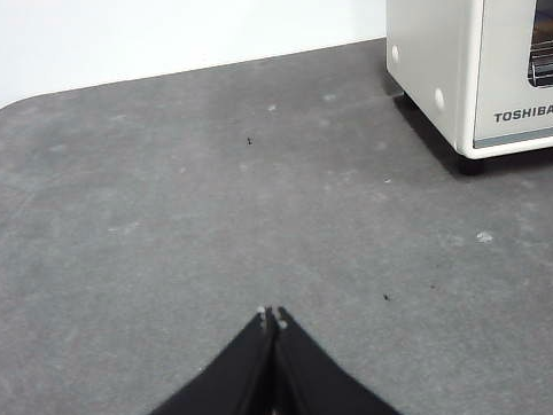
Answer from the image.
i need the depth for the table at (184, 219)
Roughly 15.9 in.
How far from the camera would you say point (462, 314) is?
11.1 in.
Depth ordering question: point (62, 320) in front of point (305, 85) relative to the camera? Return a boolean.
True
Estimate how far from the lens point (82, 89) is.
Its depth is about 29.0 in.
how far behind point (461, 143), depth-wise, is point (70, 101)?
I'd say 13.0 in.
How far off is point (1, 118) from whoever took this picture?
26.8 in.
